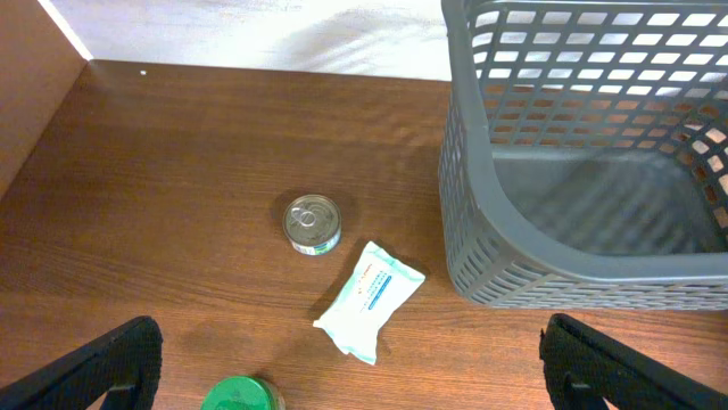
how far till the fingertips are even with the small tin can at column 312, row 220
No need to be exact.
14 in
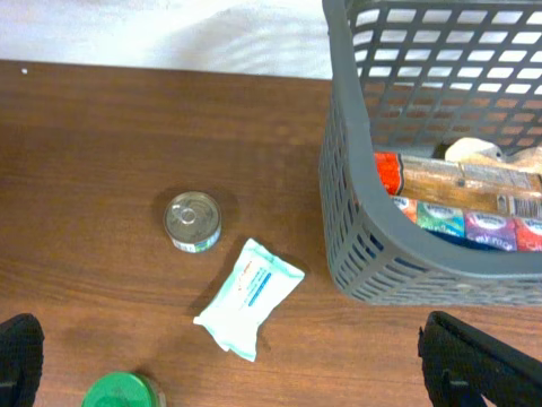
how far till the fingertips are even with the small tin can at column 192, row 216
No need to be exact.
14 in
